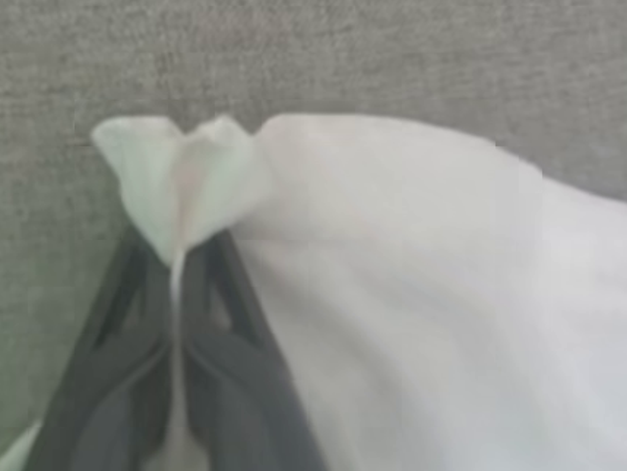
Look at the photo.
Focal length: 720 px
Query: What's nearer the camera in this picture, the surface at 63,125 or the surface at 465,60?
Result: The surface at 63,125, I think.
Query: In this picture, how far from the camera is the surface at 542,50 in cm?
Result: The depth is 13.5cm.
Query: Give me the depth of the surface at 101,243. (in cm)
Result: Looks like 10.8cm.
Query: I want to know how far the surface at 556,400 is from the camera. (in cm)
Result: Roughly 12.1cm.
